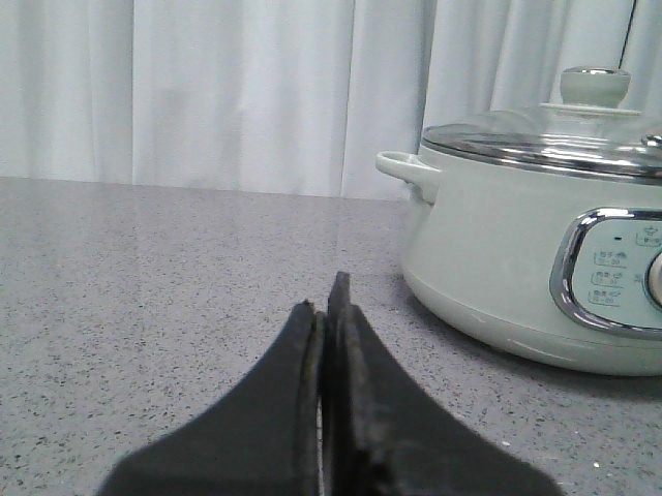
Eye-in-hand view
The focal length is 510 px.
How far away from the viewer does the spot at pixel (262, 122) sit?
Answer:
Around 29.8in
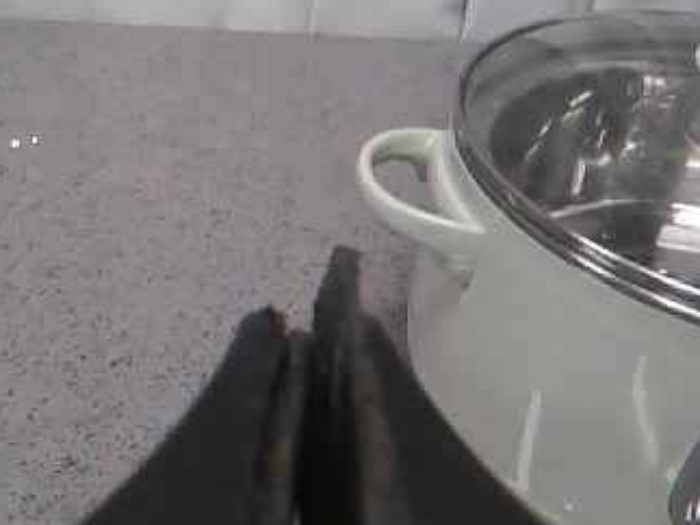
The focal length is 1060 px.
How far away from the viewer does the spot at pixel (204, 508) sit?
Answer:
Around 3.2in
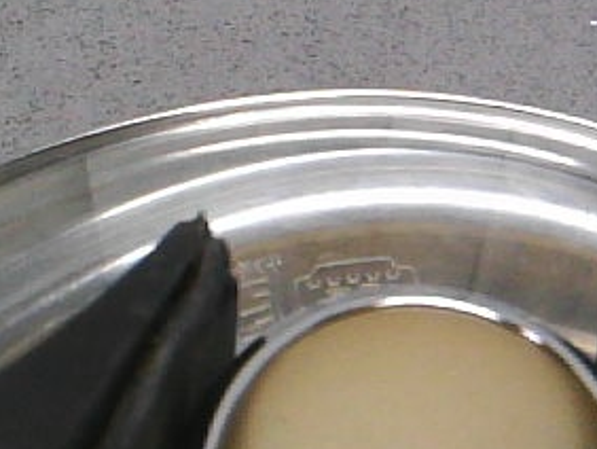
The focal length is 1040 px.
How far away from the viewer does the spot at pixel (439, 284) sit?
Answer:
Around 8.4in
